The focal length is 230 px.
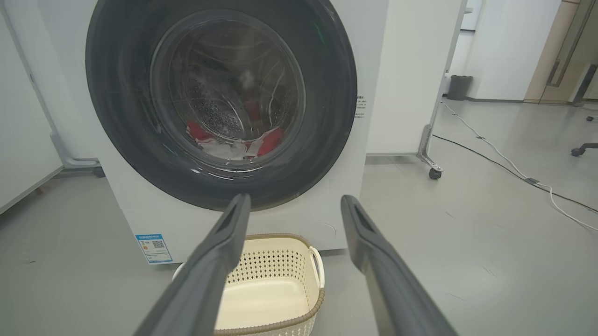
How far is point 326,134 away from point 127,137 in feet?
1.161

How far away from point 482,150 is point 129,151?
5.497ft

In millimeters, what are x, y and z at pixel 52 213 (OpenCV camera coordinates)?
(-862, 172, 753)

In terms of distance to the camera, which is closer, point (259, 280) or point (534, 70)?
point (259, 280)

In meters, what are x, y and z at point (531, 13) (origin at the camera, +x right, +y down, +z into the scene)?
(2.255, -1.472, 2.063)

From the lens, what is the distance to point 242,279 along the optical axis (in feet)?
1.764

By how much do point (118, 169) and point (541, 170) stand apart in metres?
1.734

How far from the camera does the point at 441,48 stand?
0.910m

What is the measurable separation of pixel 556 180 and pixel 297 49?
142.5cm

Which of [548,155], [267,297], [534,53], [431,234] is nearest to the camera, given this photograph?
[267,297]

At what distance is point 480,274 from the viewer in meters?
0.585

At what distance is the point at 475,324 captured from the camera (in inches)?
18.64

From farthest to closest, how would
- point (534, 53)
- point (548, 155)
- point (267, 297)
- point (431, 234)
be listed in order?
point (534, 53)
point (548, 155)
point (431, 234)
point (267, 297)

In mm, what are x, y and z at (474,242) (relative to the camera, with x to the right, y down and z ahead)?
(536, 242, 685)

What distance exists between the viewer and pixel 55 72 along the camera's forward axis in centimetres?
75.0

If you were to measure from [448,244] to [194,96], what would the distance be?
0.795 metres

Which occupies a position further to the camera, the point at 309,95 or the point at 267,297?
the point at 267,297

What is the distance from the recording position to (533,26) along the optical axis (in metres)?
2.119

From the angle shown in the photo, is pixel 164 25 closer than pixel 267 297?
Yes

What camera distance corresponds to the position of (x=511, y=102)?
2.508 meters

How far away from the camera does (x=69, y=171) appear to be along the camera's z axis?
939 mm

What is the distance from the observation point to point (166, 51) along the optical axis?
379 mm

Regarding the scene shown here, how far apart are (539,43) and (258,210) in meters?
3.333
